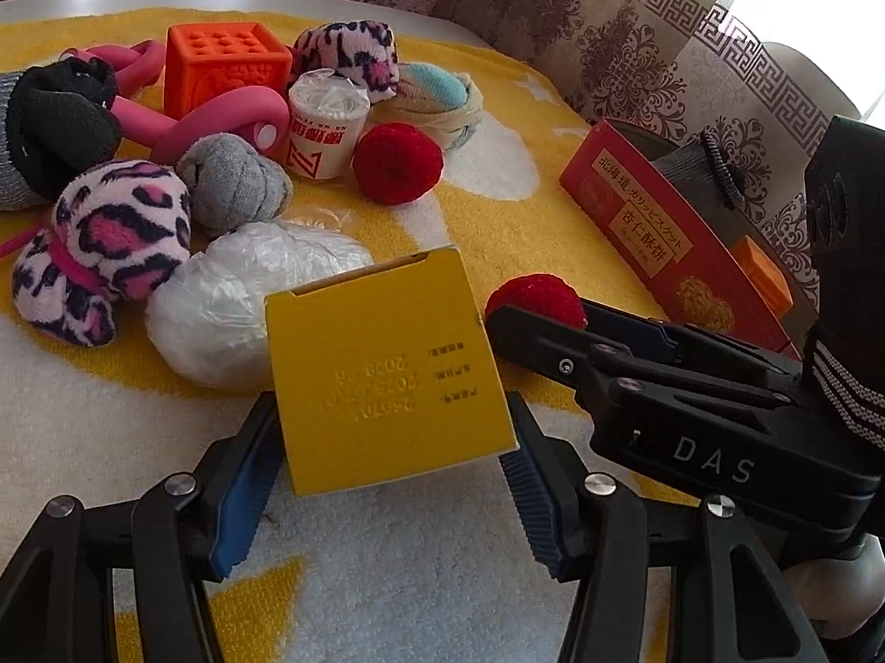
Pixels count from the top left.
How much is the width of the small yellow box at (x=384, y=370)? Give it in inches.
About 1.8in across.

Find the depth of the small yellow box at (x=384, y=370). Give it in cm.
I'd say 8.8cm.

